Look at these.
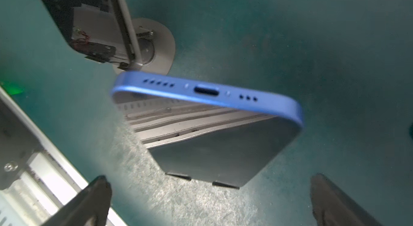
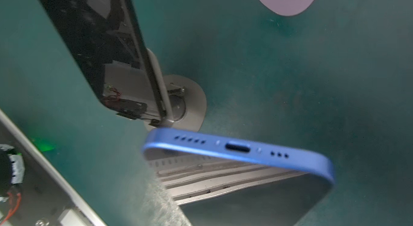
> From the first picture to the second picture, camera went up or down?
Up
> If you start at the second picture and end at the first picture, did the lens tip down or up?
Down
